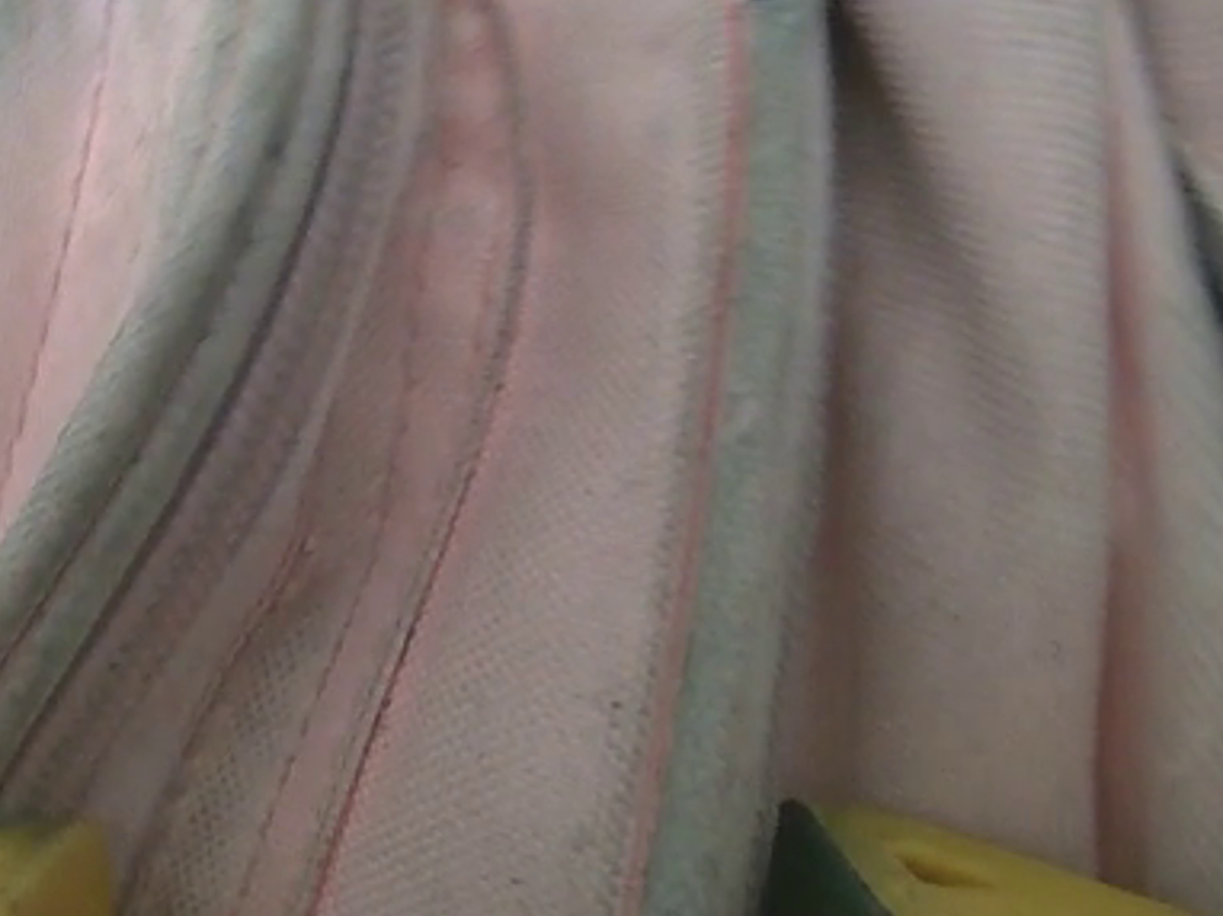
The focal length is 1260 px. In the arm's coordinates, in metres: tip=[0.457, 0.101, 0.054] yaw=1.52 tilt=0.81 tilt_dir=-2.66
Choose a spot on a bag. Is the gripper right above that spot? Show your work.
Bag: at (478, 619)
Going straight down, the gripper lands at: (443, 870)
Offset right in the image ≈ 0.004 m
Offset up in the image ≈ 0.018 m
Image right, in the arm's axes = (cos(yaw), sin(yaw)) = (cos(1.52), sin(1.52)) = (0.051, 0.999)
Image up, in the arm's axes = (-sin(yaw), cos(yaw)) = (-0.999, 0.051)
Move = offset right × image right + offset up × image up = 0.004 × (0.051, 0.999) + 0.018 × (-0.999, 0.051) = (-0.018, 0.005) m
Target = tip + move = (0.457, 0.101) + (-0.018, 0.005) = (0.439, 0.106) m
Distance to move = √((-0.018)² + 0.005²) = 0.019 m
Lined up (within 0.02 m)? 0.019 < 0.02, so yes
